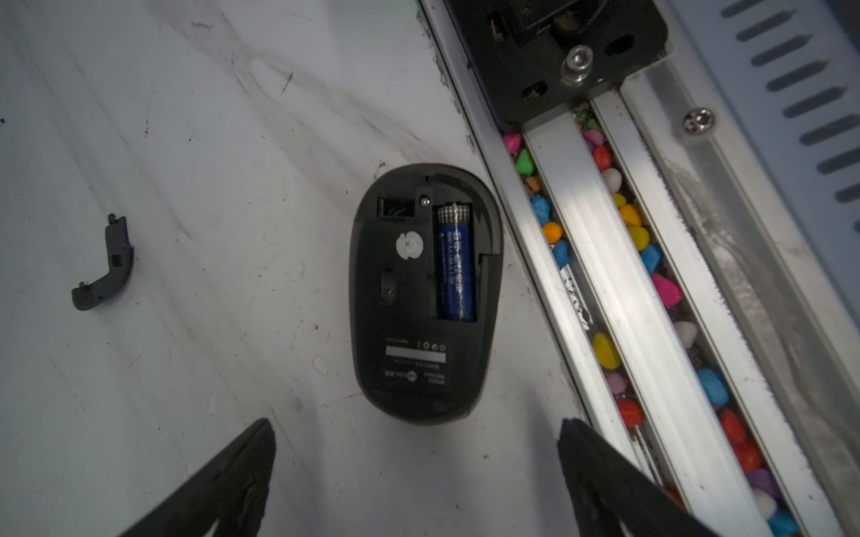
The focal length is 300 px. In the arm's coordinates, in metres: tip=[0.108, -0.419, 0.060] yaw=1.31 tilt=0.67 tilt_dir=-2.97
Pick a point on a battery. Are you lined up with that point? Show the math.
Battery: pixel (455, 278)
Where the gripper would land if it went straight down: (440, 414)
Offset right in the image ≈ 0.008 m
Offset up in the image ≈ 0.048 m
Image right, in the arm's axes = (cos(yaw), sin(yaw)) = (cos(1.31), sin(1.31)) = (0.258, 0.966)
Image up, in the arm's axes = (-sin(yaw), cos(yaw)) = (-0.966, 0.258)
Move = offset right × image right + offset up × image up = 0.008 × (0.258, 0.966) + 0.048 × (-0.966, 0.258) = (-0.044, 0.020) m
New position = tip + move = (0.108, -0.419) + (-0.044, 0.020) = (0.064, -0.399) m
Distance to move = √((-0.044)² + 0.020²) = 0.048 m
Lined up (within 0.02 m)? 0.048 ≥ 0.02, so no
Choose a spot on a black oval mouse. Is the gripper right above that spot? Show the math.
Black oval mouse: pixel (425, 249)
Where the gripper would land if it went straight down: (440, 414)
Offset right in the image ≈ -0.003 m
Offset up in the image ≈ 0.058 m
Image right, in the arm's axes = (cos(yaw), sin(yaw)) = (cos(1.31), sin(1.31)) = (0.258, 0.966)
Image up, in the arm's axes = (-sin(yaw), cos(yaw)) = (-0.966, 0.258)
Move = offset right × image right + offset up × image up = -0.003 × (0.258, 0.966) + 0.058 × (-0.966, 0.258) = (-0.057, 0.012) m
New position = tip + move = (0.108, -0.419) + (-0.057, 0.012) = (0.051, -0.407) m
Distance to move = √((-0.057)² + 0.012²) = 0.058 m
Lined up (within 0.02 m)? 0.058 ≥ 0.02, so no
